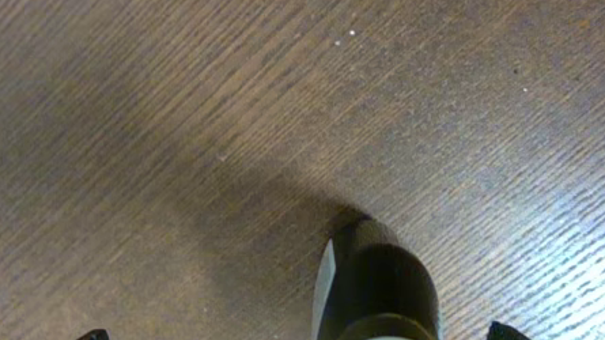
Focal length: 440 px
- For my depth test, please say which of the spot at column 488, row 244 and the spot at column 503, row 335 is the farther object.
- The spot at column 488, row 244.
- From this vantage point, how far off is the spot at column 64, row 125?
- 188 millimeters.
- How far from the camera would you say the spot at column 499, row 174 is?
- 182 millimeters.
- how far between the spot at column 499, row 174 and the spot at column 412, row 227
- 41 millimeters.
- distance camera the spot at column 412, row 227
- 185 millimeters.
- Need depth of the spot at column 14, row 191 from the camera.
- 191 millimeters.
